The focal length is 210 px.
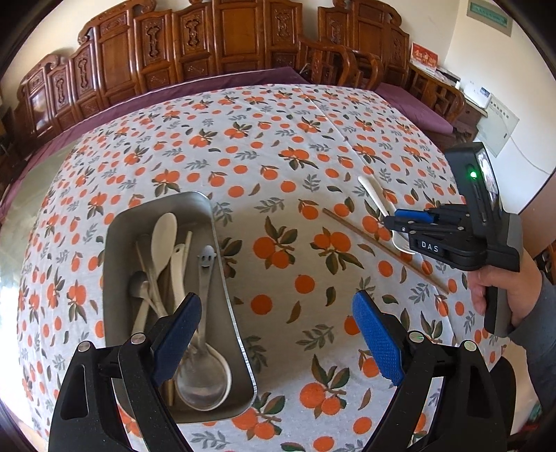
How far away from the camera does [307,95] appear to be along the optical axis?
0.475 meters

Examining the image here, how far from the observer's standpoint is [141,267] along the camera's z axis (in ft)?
0.693

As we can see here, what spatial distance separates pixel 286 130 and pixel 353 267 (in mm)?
277

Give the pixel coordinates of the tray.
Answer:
[227,306]

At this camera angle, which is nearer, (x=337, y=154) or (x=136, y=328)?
(x=136, y=328)

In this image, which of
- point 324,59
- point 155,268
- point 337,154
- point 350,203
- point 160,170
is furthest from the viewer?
point 324,59

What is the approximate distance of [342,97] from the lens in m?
0.494

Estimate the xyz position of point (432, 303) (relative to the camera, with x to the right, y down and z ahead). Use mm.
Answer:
(194, 84, 206)

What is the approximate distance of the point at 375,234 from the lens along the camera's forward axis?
10.01 inches

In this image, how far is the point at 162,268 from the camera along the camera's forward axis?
0.668 feet

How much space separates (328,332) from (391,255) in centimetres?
12.6

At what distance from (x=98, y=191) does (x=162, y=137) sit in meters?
0.166

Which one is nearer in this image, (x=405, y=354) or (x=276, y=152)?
(x=405, y=354)

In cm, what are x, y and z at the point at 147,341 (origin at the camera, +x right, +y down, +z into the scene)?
(-5.3, 4.3, 6.7)

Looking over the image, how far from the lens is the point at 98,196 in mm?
269

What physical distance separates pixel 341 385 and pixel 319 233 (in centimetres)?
17.1

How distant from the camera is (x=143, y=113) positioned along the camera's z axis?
1.389 feet

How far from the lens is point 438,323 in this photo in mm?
192
